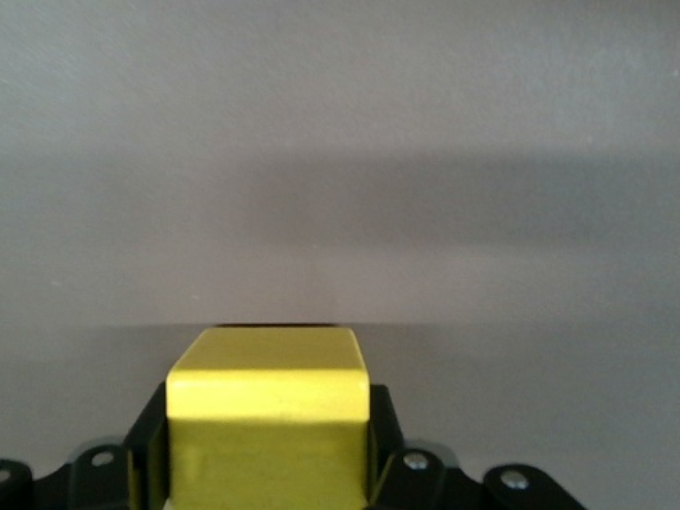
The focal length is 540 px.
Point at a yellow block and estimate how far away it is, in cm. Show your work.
Pixel: (267, 403)
Opposite edges: (170, 438), (366, 438)
Span in pixels = 366 - 170 = 196 px
Real span ≈ 4.8 cm
Distance = focal length × real span / span in pixels = 540 × 4.8 / 196 = 13.2 cm
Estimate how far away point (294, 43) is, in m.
0.16
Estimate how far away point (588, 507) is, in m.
0.20
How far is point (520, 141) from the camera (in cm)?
17.3
